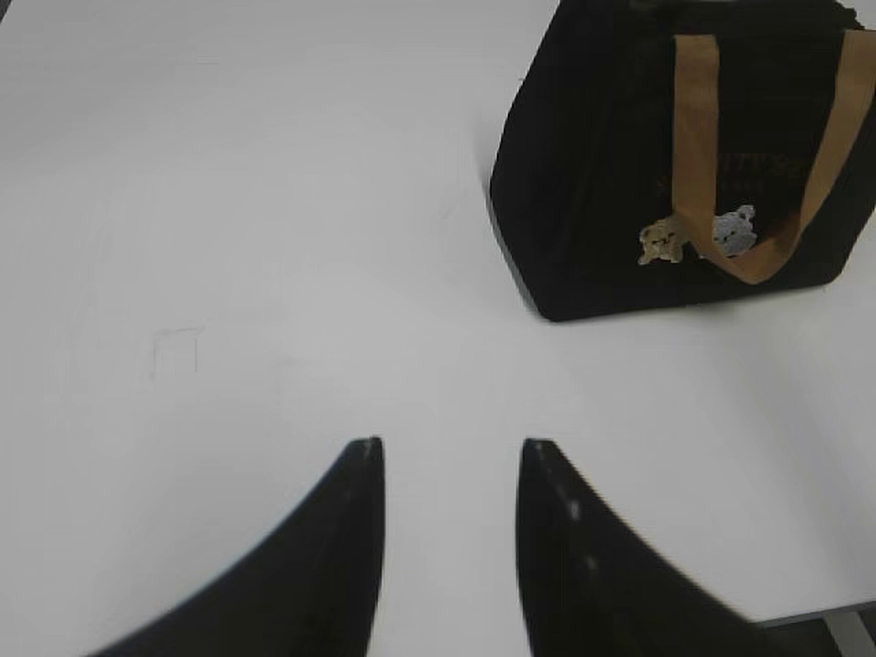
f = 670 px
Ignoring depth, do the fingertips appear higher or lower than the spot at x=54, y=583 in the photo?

higher

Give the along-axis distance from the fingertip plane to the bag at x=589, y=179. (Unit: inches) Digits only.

11.8

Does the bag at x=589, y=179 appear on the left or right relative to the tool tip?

right

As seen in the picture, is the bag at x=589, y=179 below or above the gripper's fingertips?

above

